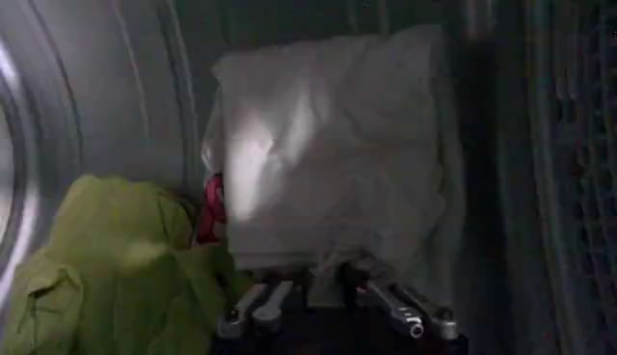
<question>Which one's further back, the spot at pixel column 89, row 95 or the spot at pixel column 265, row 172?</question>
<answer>The spot at pixel column 89, row 95</answer>
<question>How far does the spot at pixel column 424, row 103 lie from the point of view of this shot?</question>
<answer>About 15.1 cm</answer>
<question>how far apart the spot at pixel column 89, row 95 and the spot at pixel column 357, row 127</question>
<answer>About 22.4 cm</answer>
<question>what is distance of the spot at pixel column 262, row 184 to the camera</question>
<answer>About 15.9 cm</answer>
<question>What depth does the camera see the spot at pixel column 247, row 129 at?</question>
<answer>About 15.9 cm</answer>
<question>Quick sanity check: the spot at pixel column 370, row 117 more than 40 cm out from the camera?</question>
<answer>No</answer>
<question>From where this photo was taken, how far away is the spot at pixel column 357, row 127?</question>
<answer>About 15.1 cm</answer>
